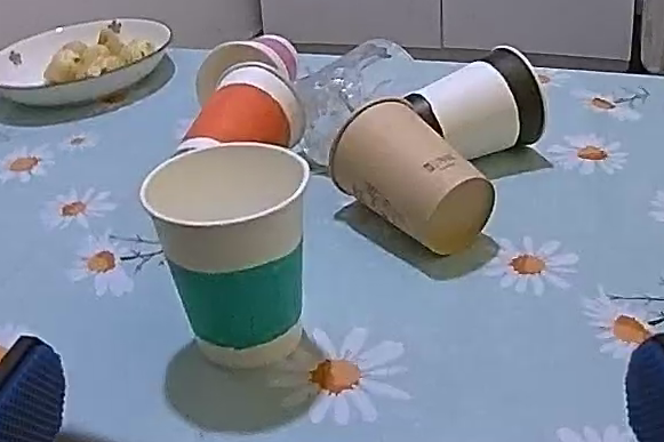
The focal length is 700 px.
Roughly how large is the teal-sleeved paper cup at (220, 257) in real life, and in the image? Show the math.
Real size ≈ 10.5 cm
Edge pixels: (215, 361), (226, 143)
Size in the image = √((226 - 215)² + (361 - 143)²) = 218 px
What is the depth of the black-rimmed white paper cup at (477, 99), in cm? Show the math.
Real size ≈ 6.5 cm
Edge pixels: (460, 67), (504, 149)
Size in the image = √((504 - 460)² + (149 - 67)²) = 93 px
Depth = focal length · real size / size in the image = 700 · 6.5 / 93 = 48.9 cm
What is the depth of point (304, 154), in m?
0.524
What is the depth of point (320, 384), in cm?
31.4
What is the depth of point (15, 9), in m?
1.056
